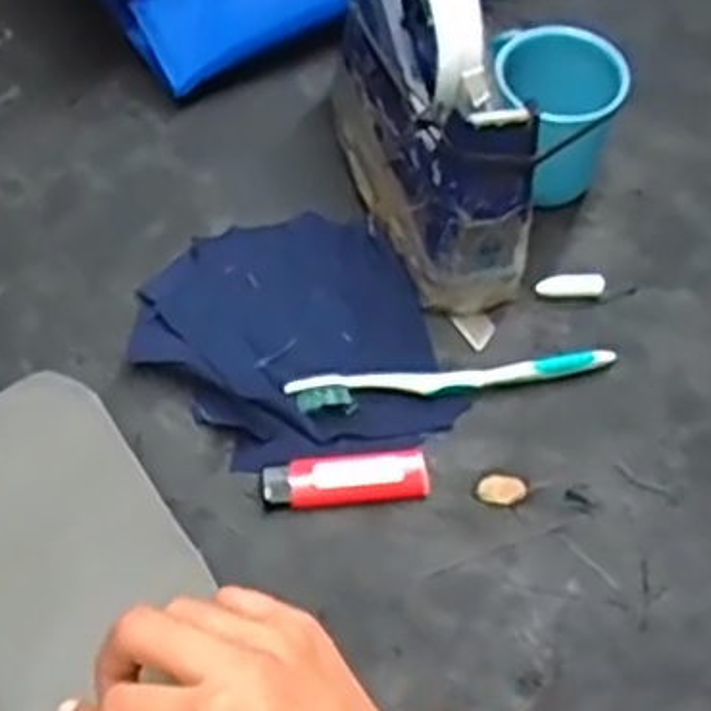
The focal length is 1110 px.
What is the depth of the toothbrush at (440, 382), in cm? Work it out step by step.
Edges: (290, 397), (616, 354)
True size parallel to the image plane ~ 17.2 cm
Apparent size = sqrt((616 - 290)**2 + (397 - 354)**2) = 329 px
Depth = focal length * true size / apparent size = 1110 * 17.2 / 329 = 58.0 cm
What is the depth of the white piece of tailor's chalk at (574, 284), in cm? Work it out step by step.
Edges: (534, 286), (606, 286)
True size parallel to the image plane ~ 4.1 cm
Apparent size = 606 - 534 = 72 px
Depth = focal length * true size / apparent size = 1110 * 4.1 / 72 = 63.2 cm
